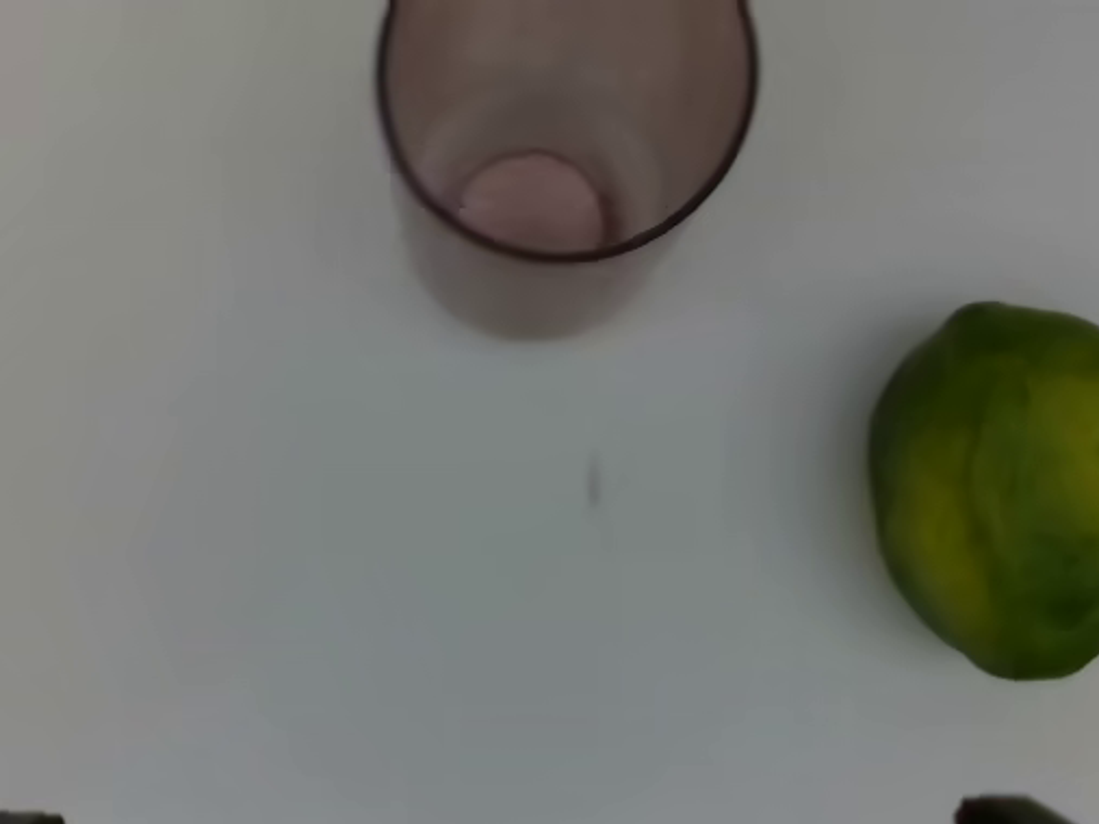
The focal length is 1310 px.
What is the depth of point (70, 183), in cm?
33.5
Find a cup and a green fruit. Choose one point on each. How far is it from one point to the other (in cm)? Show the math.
Cup: at (566, 163), depth ~ 33.6 cm
Green fruit: at (1013, 488), depth ~ 27.6 cm
Difference across the image ~ 12.3 cm
Depth difference = 33.6 - 27.6 = 6.0 cm
Straight-line distance = sqrt(difference across the image**2 + depth difference**2) = sqrt(12.3**2 + 6.0**2) = 13.7 cm
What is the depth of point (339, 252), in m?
0.335
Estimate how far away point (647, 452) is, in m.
0.330
